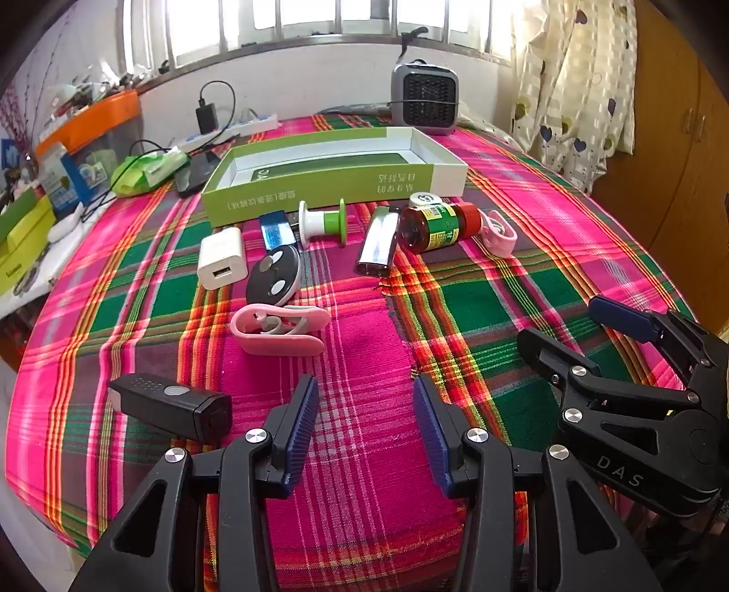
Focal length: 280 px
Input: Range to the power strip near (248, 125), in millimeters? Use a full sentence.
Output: The distance between the lens and the power strip near (248, 125) is 437 millimeters.
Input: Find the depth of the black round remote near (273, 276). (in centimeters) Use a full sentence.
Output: The estimated depth of the black round remote near (273, 276) from the camera is 15.0 centimeters.
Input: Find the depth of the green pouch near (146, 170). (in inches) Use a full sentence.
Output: The green pouch near (146, 170) sits 10.6 inches from the camera.
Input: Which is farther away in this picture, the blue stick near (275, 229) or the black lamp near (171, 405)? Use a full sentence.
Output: Comparing the blue stick near (275, 229) with the black lamp near (171, 405), the object at greater depth is the blue stick.
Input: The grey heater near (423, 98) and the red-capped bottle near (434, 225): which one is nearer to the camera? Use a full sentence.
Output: Of the grey heater near (423, 98) and the red-capped bottle near (434, 225), the camera is closer to the red-capped bottle.
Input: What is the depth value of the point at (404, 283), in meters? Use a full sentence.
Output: The point at (404, 283) appears at a camera distance of 0.168 meters.
